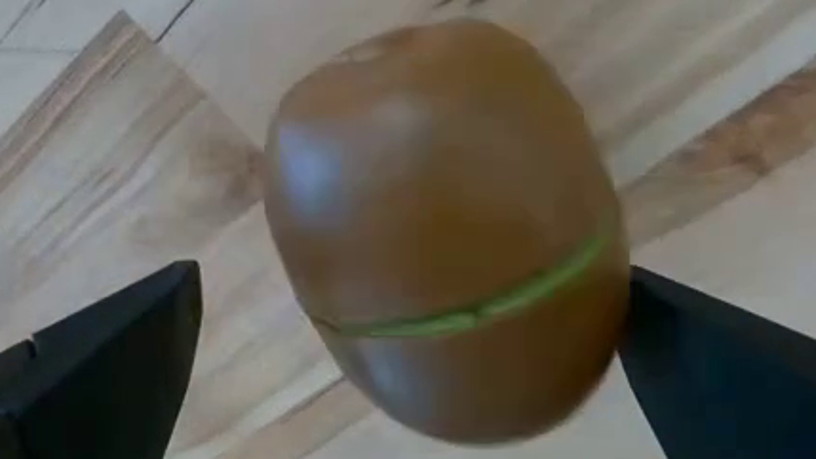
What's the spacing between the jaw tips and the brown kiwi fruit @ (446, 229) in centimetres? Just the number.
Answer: 3.0
